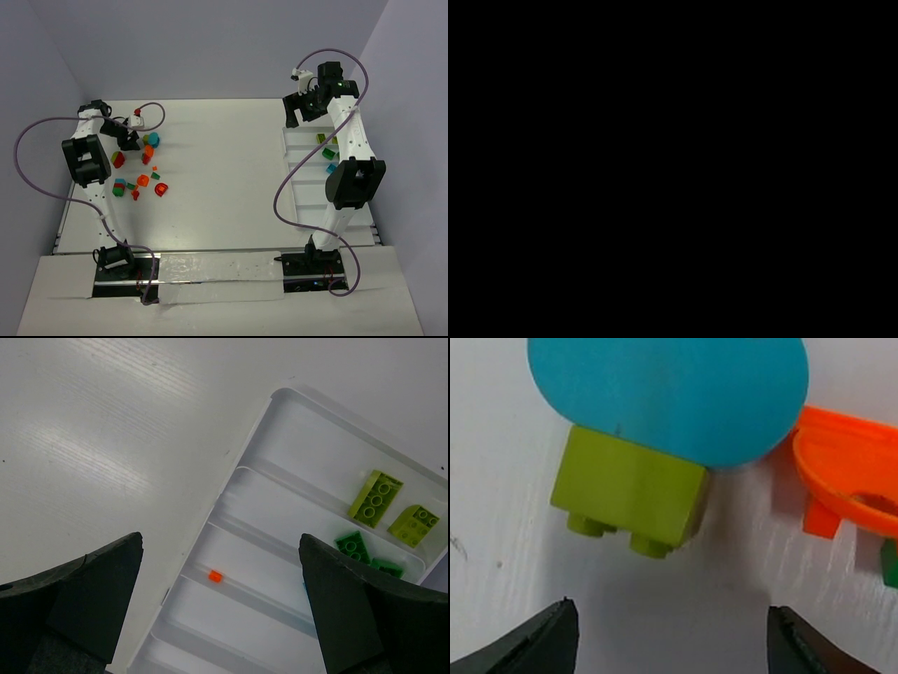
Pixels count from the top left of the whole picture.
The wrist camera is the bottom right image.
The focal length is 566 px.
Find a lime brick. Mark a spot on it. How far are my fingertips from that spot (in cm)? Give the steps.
Where the fingertips would meet: pixel (670, 617), depth ≈ 14.9 cm
Lime brick: pixel (630, 487), depth ≈ 12.5 cm
Forward = object depth - fingertip depth = 12.5 - 14.9 = -2.4 cm
Right of the fingertips ≈ -0.8 cm
Down from the fingertips ≈ -3.2 cm
Straight-line distance = √(forward² + right² + down²) = √((-2.4)² + (-0.8)² + (-3.2)²) = 4.1 cm
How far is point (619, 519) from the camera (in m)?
0.126
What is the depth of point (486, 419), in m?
0.158
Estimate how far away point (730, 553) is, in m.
0.156
